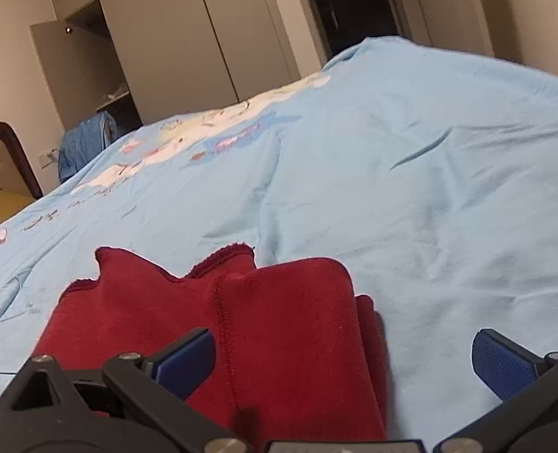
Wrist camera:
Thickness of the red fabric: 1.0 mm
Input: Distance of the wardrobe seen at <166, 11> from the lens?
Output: 272.3cm
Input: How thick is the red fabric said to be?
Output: The red fabric is said to be 1.0 mm thick.
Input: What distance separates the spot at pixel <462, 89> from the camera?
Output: 52.9cm
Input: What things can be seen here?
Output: There is a red cloth, a light blue bed cover, a wardrobe, a blue cloth item in the background and parts of a gripper.
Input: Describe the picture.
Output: A gripper is positioned near a piece of dark red fabric lying on a bed with a light blue cover, with a wardrobe behind it.
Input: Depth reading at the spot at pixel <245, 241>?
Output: 38.8cm
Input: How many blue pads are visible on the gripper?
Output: Two blue pads.
